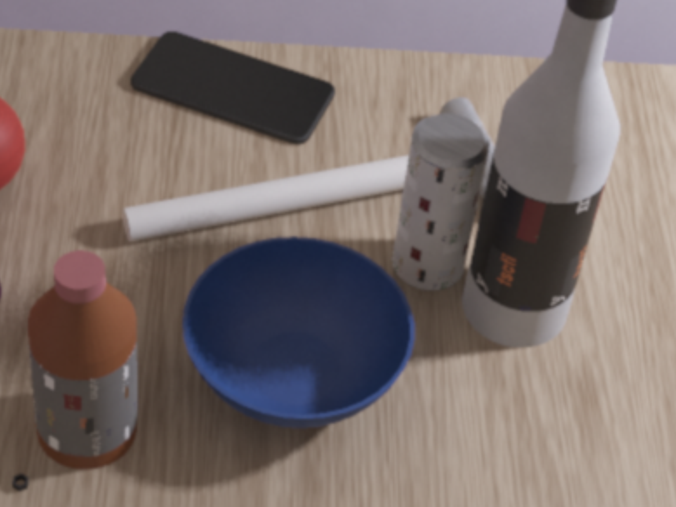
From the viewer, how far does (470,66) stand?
1367 millimetres

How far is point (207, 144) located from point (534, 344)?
0.300 m

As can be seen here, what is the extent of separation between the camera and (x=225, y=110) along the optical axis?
1298 mm

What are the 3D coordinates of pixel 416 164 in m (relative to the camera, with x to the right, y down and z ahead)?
(0.053, -0.060, 1.119)

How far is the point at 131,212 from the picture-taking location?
1.197 metres

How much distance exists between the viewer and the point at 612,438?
1.131 meters

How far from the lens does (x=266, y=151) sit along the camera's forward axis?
4.211ft

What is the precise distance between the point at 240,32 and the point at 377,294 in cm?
66.5

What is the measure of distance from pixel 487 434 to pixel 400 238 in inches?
6.09

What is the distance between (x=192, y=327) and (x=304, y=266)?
0.328ft

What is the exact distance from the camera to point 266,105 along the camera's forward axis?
1306mm

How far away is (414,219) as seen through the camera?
115.3cm

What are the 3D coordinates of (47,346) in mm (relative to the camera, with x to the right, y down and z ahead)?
(-173, 55, 999)

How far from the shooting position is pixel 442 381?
1152mm

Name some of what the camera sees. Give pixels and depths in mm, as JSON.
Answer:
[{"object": "bottle", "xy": [84, 365], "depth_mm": 999}, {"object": "bowl", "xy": [298, 330], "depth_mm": 1165}, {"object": "can", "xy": [440, 200], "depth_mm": 1128}]

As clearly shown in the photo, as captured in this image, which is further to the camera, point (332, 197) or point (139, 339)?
point (332, 197)
